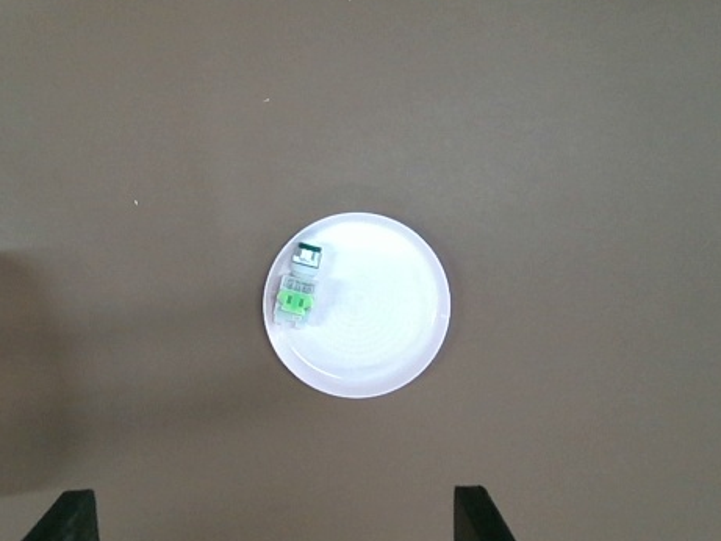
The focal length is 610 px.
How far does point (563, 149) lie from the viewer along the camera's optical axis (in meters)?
0.618

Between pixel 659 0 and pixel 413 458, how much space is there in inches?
20.37

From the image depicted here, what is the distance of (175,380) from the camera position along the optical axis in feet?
2.018

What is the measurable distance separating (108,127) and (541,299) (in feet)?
1.550

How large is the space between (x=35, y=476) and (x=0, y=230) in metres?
0.263

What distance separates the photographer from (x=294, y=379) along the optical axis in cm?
62.0

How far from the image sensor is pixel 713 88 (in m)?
0.621

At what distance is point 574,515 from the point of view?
0.641 meters

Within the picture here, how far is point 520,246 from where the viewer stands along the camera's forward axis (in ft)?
2.041

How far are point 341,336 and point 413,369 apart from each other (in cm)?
7.9

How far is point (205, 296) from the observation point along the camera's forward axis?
61.1 centimetres

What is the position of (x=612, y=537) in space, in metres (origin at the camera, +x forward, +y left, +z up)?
(0.645, -0.262, -0.279)

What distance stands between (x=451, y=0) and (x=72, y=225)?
1.452 ft

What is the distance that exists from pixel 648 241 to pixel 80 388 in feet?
1.972

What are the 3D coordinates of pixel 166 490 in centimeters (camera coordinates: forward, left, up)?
(62.1, 20.6, -23.3)

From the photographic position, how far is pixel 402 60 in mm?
606

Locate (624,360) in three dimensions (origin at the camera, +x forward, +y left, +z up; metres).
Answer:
(0.634, -0.268, -0.092)

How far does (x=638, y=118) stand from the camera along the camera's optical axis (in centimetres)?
62.0
